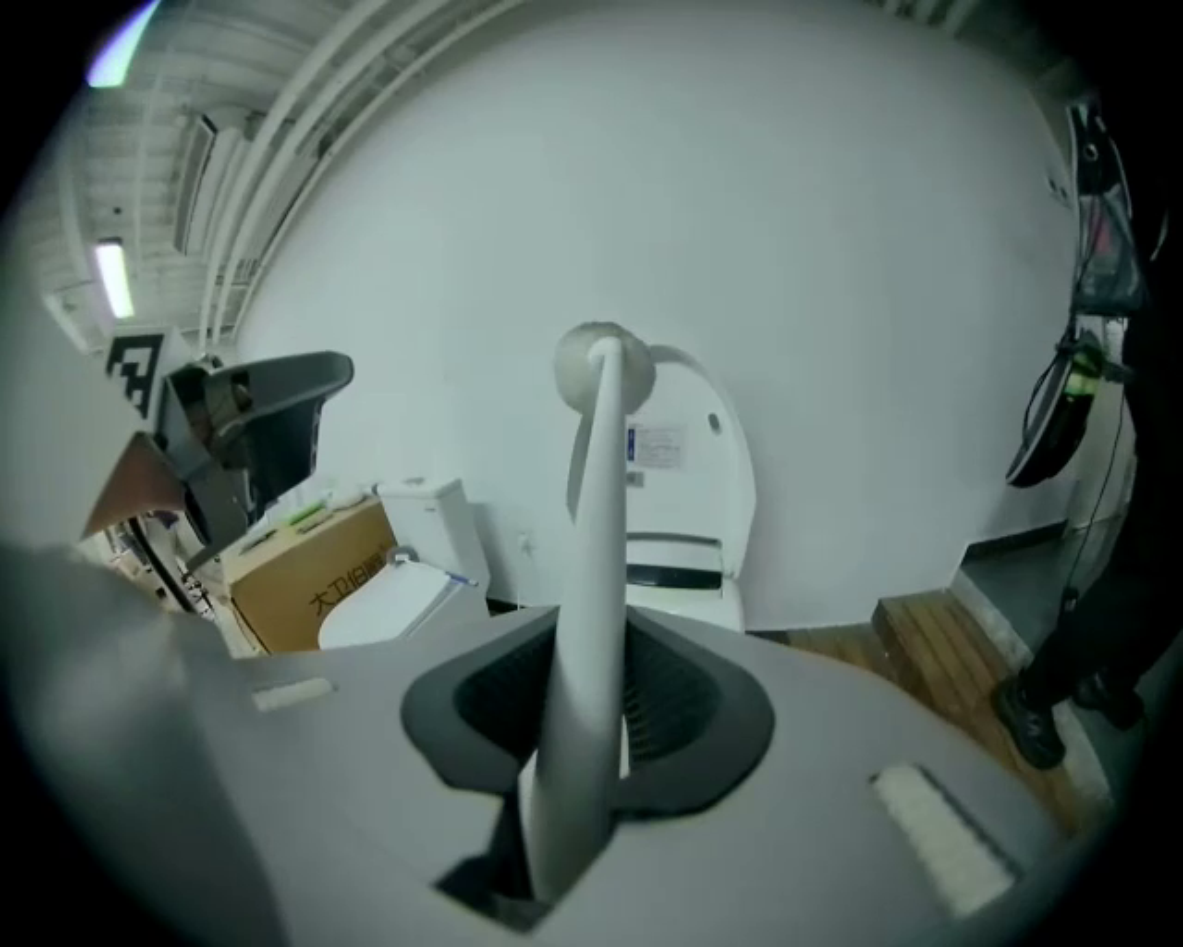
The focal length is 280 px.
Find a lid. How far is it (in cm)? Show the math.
Location: (692, 481)
Opposite edges: (691, 357), (691, 542)
Size in the image = 542 - 357 = 185 px
Physical size ≈ 43.8 cm
Depth = focal length * physical size / size in the image = 280 * 43.8 / 185 = 66.3 cm
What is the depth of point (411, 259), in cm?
74.8
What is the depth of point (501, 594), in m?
1.105
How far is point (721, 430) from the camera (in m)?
0.590
